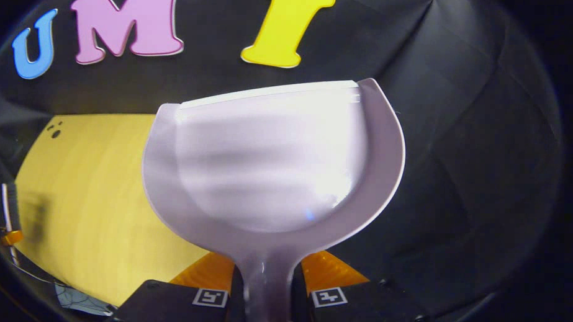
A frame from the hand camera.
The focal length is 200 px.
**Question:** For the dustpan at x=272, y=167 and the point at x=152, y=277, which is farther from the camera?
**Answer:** point at x=152, y=277

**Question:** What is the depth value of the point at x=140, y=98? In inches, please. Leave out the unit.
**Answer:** 17.7

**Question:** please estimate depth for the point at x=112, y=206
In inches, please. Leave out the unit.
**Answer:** 13.6

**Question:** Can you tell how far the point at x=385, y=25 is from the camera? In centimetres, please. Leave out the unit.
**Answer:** 34.6

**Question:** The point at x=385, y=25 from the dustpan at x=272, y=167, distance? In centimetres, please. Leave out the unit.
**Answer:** 51.4

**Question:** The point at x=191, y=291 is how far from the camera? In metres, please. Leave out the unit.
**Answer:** 0.063

